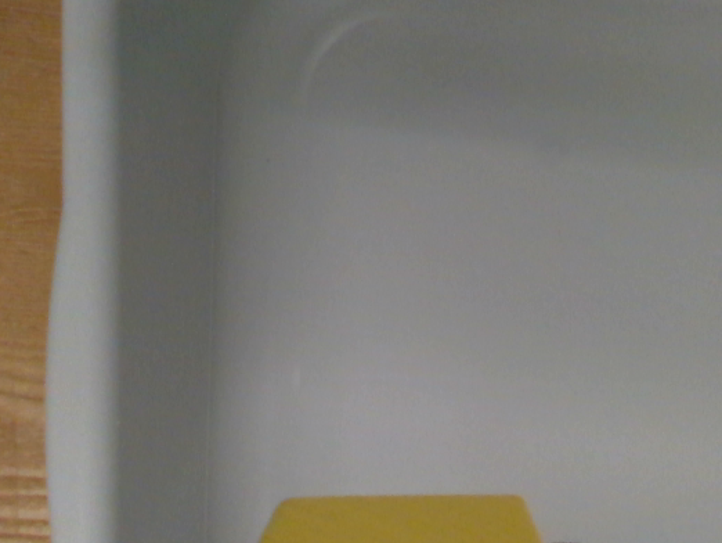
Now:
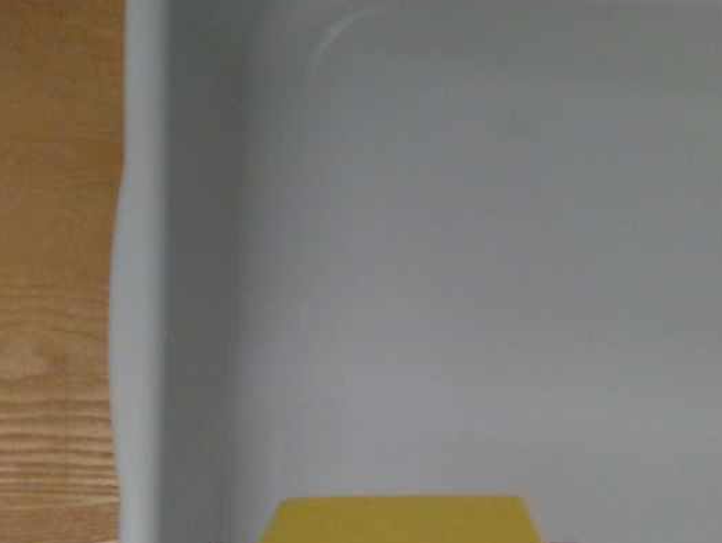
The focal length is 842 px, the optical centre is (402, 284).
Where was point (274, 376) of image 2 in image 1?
[261, 448]
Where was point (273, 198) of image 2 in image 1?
[258, 238]
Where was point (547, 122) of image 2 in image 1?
[584, 145]
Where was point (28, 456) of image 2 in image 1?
out of view
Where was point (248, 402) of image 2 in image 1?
[230, 480]
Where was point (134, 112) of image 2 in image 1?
[75, 147]
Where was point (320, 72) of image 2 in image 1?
[313, 88]
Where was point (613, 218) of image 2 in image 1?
[664, 258]
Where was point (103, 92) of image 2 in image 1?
[55, 112]
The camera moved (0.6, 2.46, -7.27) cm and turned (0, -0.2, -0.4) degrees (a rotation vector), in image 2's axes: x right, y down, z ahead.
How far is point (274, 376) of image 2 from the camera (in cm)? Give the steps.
In image 1: (261, 448)
Lens distortion: small
With the camera's turn undone = (261, 448) rotated by (0, 0.2, 0.4) degrees = (263, 447)
Parallax in y = 447 - 376 = 71 px
Pixels from centre = 447 - 284 = 163 px
Depth = (focal length * move down - pixels from centre * move ahead) / parallax = (842 * 2.46 - 163 * (-7.27)) / 71 = (2071.32 - (-1185.01)) / 71 = 3256.33 / 71 = 45.9 cm
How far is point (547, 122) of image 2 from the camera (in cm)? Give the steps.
In image 1: (584, 145)
Lens distortion: small
With the camera's turn undone = (584, 145) rotated by (0, 0.2, 0.4) degrees = (588, 146)
Parallax in x = 588 - 547 = 41 px
Pixels from centre = 588 - 402 = 186 px
Depth = (focal length * move right - pixels from centre * move ahead) / parallax = (842 * 0.6 - 186 * (-7.27)) / 41 = (505.2 - (-1352.22)) / 41 = 1857.42 / 41 = 45.3 cm
